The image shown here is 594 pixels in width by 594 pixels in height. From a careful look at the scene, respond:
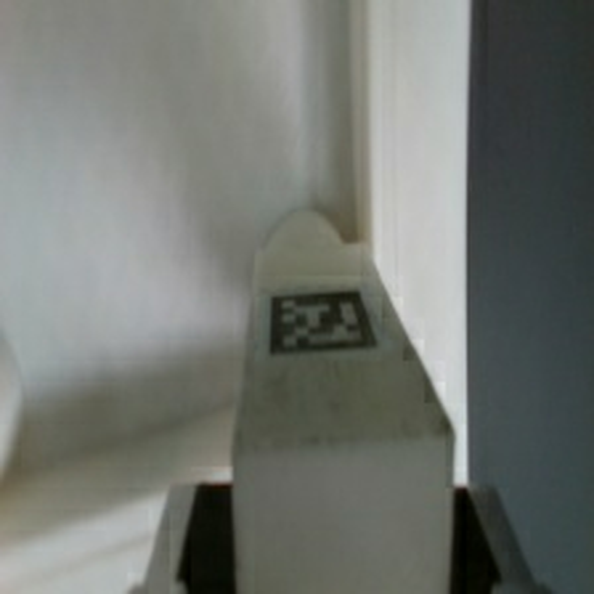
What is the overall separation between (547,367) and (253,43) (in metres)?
0.131

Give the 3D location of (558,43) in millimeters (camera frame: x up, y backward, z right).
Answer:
(48, -144, 88)

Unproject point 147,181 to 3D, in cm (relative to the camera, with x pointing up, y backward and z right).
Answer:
(2.0, -13.5, -5.0)

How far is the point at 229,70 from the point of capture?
0.132 metres

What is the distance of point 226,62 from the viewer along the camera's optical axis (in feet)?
0.432

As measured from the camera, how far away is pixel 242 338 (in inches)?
5.79

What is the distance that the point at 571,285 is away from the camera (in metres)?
0.160

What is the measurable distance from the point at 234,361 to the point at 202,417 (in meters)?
0.016

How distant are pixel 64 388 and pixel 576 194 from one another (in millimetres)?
186

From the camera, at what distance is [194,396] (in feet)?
0.487

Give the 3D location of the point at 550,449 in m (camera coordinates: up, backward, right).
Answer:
(-0.036, -0.171, 0.101)

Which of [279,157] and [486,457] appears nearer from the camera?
[279,157]

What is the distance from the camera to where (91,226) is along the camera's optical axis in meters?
0.136

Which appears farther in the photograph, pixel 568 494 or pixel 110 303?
pixel 568 494

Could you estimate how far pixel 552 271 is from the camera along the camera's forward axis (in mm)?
158

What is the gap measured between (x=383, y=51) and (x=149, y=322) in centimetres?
9.0

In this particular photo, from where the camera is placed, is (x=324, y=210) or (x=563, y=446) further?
(x=563, y=446)

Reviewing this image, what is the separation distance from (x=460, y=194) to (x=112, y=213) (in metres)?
0.107

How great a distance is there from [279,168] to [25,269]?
0.084m

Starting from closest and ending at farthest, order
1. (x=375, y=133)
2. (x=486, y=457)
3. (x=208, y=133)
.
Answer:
(x=375, y=133) < (x=208, y=133) < (x=486, y=457)

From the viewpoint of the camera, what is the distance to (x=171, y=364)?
0.146 meters

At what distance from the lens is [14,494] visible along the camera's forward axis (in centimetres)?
14.1

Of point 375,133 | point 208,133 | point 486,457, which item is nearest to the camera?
point 375,133
